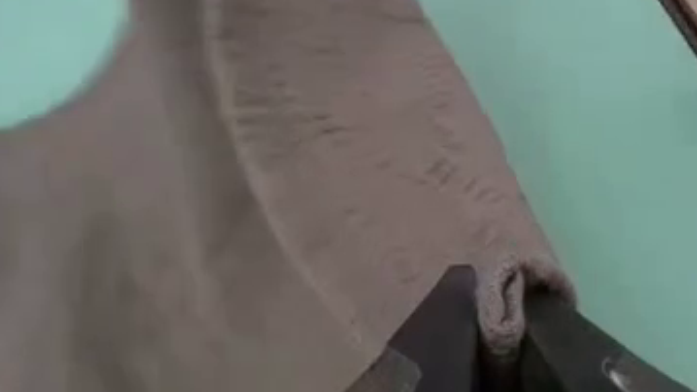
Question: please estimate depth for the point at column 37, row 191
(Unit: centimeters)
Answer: Maybe 61.7 centimeters.

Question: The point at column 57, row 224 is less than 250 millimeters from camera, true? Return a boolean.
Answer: False

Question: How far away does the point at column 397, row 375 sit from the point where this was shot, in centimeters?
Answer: It's about 6.8 centimeters away.

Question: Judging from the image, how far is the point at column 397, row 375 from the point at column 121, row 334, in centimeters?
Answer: Just about 51.3 centimeters.

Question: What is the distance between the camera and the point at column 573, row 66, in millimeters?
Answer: I'd say 534 millimeters.

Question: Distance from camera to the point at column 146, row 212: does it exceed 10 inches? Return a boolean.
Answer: True

